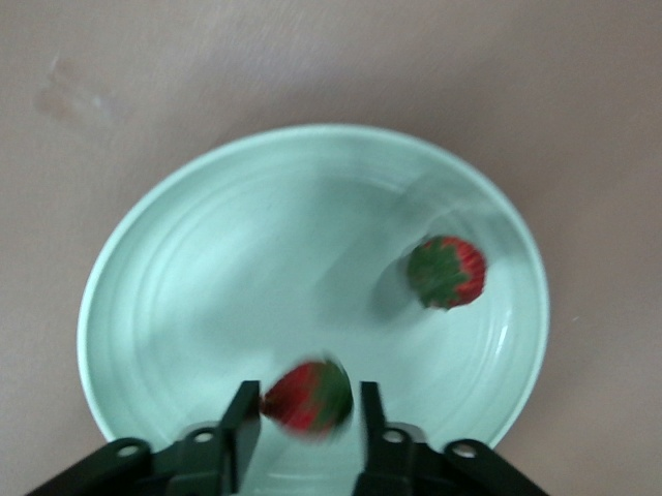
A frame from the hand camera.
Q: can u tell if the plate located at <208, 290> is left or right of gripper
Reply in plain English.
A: In the photo, the plate located at <208, 290> is found to the left of the gripper.
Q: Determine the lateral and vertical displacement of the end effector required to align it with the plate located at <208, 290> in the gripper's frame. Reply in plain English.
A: In the tool frame, pointing the fingers straight at the plate located at <208, 290> calls for a shift of 0.046 meters left and 0.044 meters up.
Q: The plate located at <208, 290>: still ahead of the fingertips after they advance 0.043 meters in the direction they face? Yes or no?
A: no
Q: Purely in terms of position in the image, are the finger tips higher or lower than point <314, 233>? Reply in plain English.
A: The finger tips are lower in the image.
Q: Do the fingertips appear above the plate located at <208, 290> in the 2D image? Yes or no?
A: No.
